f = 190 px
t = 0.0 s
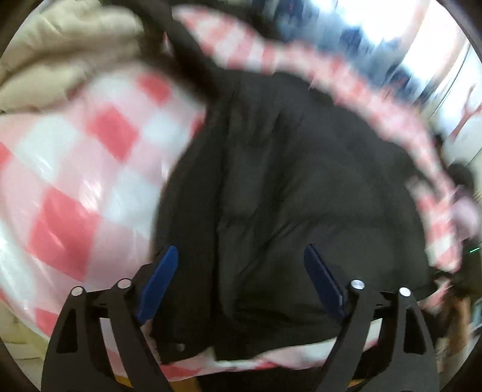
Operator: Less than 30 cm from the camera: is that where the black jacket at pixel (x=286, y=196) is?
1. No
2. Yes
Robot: 2
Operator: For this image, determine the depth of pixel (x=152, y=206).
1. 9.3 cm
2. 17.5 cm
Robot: 2
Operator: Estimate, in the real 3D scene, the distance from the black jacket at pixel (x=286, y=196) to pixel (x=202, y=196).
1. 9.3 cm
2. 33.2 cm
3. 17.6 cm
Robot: 1
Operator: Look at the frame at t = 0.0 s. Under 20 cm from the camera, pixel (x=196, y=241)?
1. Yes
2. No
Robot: 1
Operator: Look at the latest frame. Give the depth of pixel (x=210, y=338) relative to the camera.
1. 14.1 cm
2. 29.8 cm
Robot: 1
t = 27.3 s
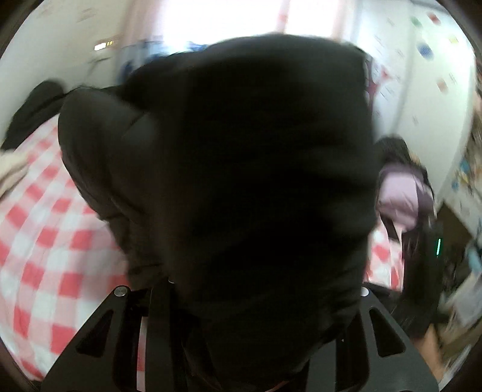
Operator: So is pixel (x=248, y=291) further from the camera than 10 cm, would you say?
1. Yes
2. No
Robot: 2
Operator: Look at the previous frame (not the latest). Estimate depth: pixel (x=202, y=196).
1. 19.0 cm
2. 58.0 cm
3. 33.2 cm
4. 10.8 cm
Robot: 1
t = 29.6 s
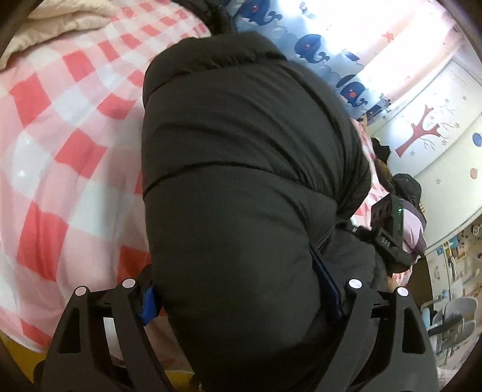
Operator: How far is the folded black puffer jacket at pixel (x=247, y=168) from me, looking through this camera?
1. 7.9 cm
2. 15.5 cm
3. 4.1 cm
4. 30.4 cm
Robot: 1
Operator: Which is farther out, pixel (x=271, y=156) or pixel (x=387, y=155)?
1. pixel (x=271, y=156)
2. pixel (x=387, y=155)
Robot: 2
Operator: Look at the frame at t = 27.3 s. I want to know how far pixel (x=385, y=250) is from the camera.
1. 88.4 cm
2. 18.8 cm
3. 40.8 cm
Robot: 3
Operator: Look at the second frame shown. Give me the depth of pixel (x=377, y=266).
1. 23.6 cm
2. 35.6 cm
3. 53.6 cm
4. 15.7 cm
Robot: 2
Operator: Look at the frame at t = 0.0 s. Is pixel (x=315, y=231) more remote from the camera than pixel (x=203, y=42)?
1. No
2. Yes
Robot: 1
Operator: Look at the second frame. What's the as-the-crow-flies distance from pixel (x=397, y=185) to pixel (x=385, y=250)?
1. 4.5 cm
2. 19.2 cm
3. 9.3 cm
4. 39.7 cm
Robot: 4
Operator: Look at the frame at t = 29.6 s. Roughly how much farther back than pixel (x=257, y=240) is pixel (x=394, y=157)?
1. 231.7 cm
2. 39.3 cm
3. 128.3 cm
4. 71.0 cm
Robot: 3
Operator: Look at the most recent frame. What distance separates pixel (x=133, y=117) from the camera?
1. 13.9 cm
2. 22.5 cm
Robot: 2
